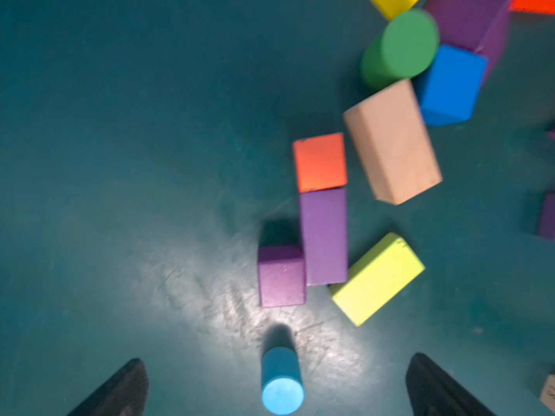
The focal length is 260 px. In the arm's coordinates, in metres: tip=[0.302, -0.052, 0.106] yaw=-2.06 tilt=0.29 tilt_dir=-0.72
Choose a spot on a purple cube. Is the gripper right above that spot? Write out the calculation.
Purple cube: pixel (281, 276)
Where the gripper would land: (267, 279)
Gap right in the picture ≈ 0.008 m
Gap up in the picture ≈ 0.001 m
Picture right, in the arm's axes = (cos(yaw), sin(yaw)) = (cos(-2.06), sin(-2.06)) = (-0.470, -0.883)
Picture up, in the arm's axes = (-sin(yaw), cos(yaw)) = (0.883, -0.470)
Move = gap right × picture right + gap up × picture up = 0.008 × (-0.470, -0.883) + 0.001 × (0.883, -0.470) = (-0.003, -0.008) m
New position = tip + move = (0.302, -0.052) + (-0.003, -0.008) = (0.299, -0.060) m
Length of the move = √((-0.003)² + (-0.008)²) = 0.009 m
Lined up (within 0.02 m)? 0.009 < 0.02, so yes
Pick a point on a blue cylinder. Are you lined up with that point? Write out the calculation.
Blue cylinder: pixel (280, 381)
Where the gripper would land: (267, 279)
Gap right in the picture ≈ 0.008 m
Gap up in the picture ≈ -0.068 m
Picture right, in the arm's axes = (cos(yaw), sin(yaw)) = (cos(-2.06), sin(-2.06)) = (-0.470, -0.883)
Picture up, in the arm's axes = (-sin(yaw), cos(yaw)) = (0.883, -0.470)
Move = gap right × picture right + gap up × picture up = 0.008 × (-0.470, -0.883) + (-0.068) × (0.883, -0.470) = (-0.064, 0.025) m
New position = tip + move = (0.302, -0.052) + (-0.064, 0.025) = (0.238, -0.027) m
Length of the move = √((-0.064)² + 0.025²) = 0.069 m
Lined up (within 0.02 m)? 0.069 ≥ 0.02, so no
